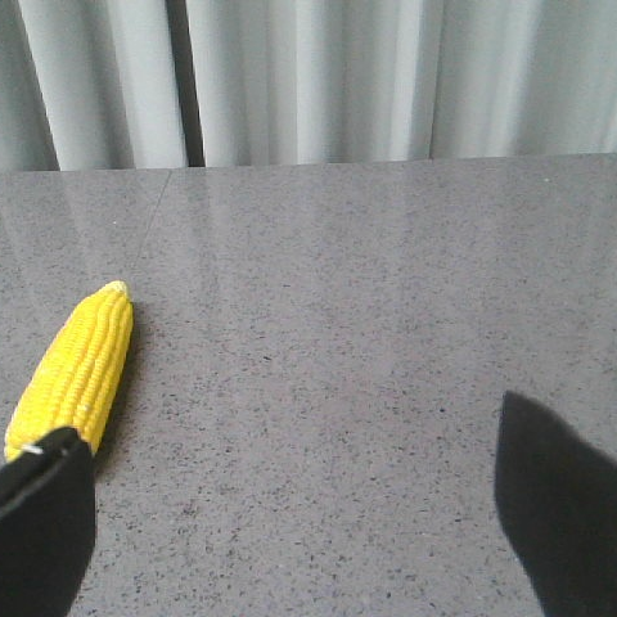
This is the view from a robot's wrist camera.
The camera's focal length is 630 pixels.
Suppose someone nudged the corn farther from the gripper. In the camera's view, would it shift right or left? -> Left
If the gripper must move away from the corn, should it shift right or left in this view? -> Right
